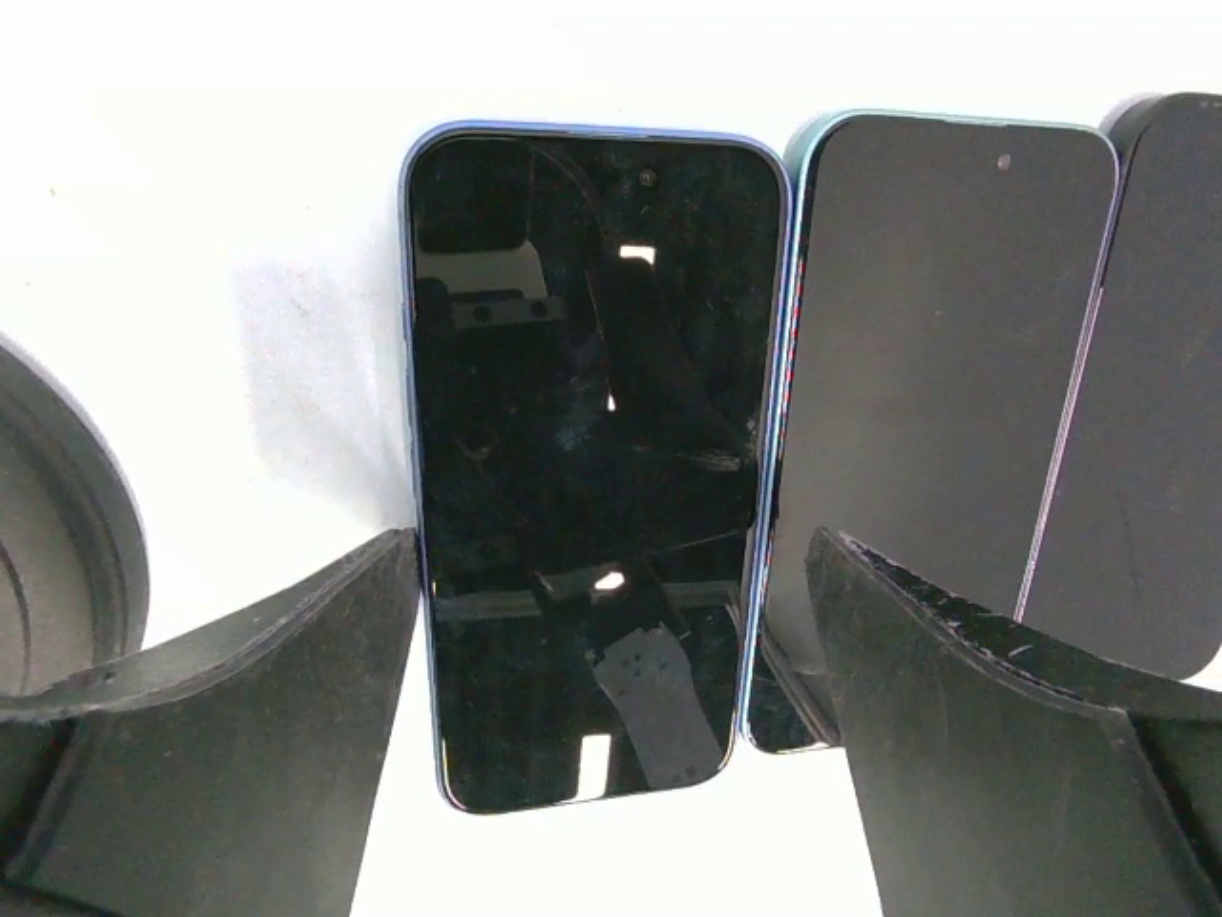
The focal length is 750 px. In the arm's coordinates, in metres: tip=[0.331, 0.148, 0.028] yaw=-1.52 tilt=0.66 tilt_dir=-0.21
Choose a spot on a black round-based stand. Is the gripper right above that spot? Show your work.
Black round-based stand: at (58, 535)
Going straight down, the gripper lands at: (610, 543)
Error right in the image: about -0.096 m
Error up in the image: about 0.012 m
Image right, in the arm's axes = (cos(yaw), sin(yaw)) = (cos(-1.52), sin(-1.52)) = (0.051, -0.999)
Image up, in the arm's axes = (-sin(yaw), cos(yaw)) = (0.999, 0.051)
Move = error right * image right + error up * image up = -0.096 * (0.051, -0.999) + 0.012 * (0.999, 0.051) = (0.007, 0.097) m
New position = tip + move = (0.331, 0.148) + (0.007, 0.097) = (0.338, 0.245) m
Length of the move = sqrt(0.007^2 + 0.097^2) = 0.097 m
Lined up (within 0.02 m)? 0.097 >= 0.02, so no
